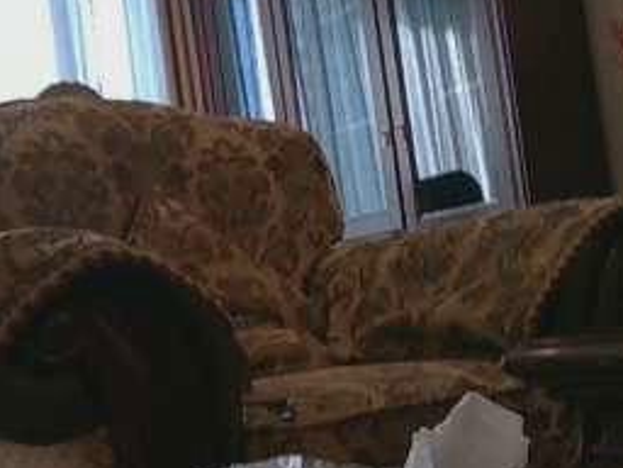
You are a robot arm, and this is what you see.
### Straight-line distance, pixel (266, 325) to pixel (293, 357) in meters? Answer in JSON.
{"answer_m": 0.13}

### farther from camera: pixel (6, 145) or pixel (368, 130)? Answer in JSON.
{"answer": "pixel (368, 130)"}

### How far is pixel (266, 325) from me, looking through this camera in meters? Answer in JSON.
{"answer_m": 1.61}

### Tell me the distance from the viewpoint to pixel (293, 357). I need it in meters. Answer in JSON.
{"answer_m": 1.50}

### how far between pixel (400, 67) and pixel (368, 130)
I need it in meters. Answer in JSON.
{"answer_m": 0.25}

